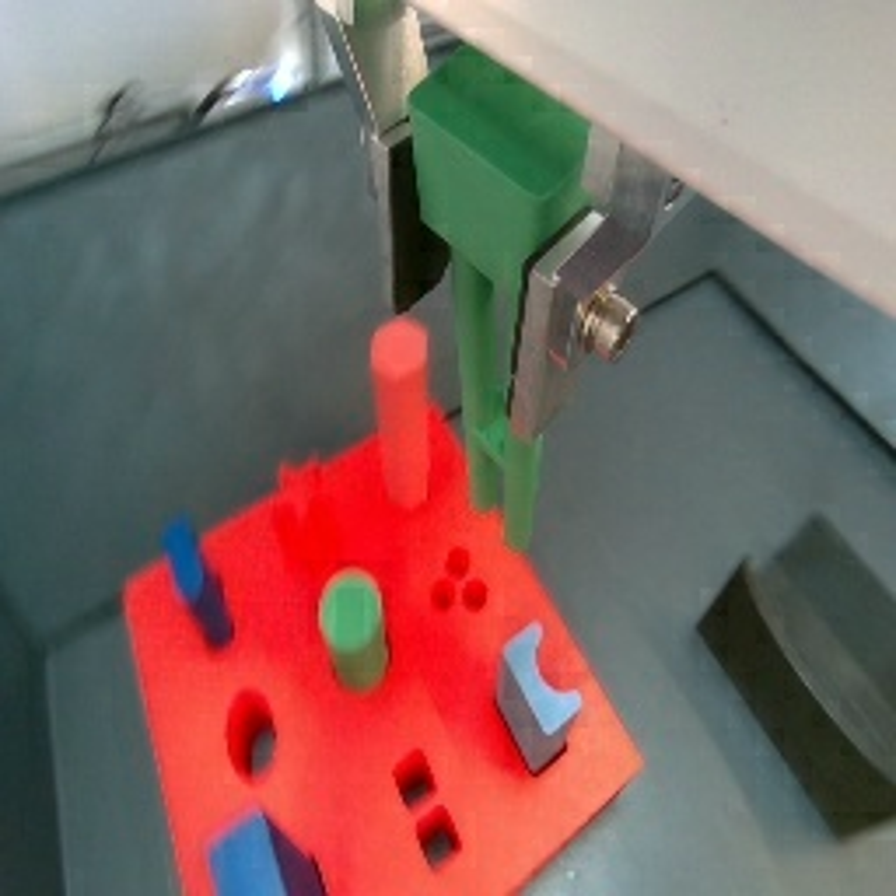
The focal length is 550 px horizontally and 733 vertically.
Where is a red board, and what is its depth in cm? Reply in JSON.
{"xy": [355, 754], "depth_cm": 30.1}
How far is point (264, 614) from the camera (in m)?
0.339
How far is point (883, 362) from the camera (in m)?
0.458
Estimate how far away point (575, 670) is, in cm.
32.2
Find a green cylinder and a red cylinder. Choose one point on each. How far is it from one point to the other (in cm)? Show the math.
Green cylinder: pixel (355, 631), depth ≈ 28.1 cm
Red cylinder: pixel (404, 407), depth ≈ 31.1 cm
Gap in the image plane ≈ 9.1 cm
Depth gap = 31.1 - 28.1 = 3.0 cm
Distance = sqrt(gap in the image plane^2 + depth gap^2) = sqrt(9.1^2 + 3.0^2) = 9.6 cm
